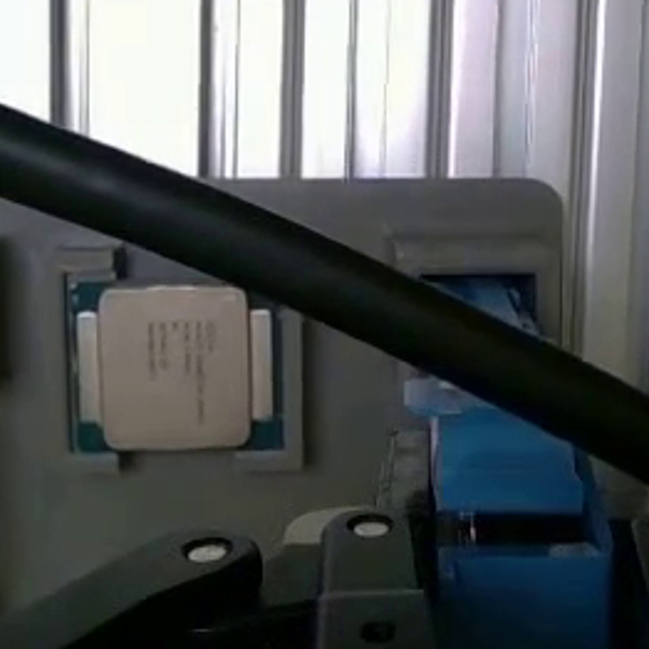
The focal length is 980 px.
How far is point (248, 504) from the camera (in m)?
0.27
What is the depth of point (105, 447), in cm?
25.0
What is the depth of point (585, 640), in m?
0.11
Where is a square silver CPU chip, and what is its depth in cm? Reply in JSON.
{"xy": [184, 367], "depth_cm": 24.6}
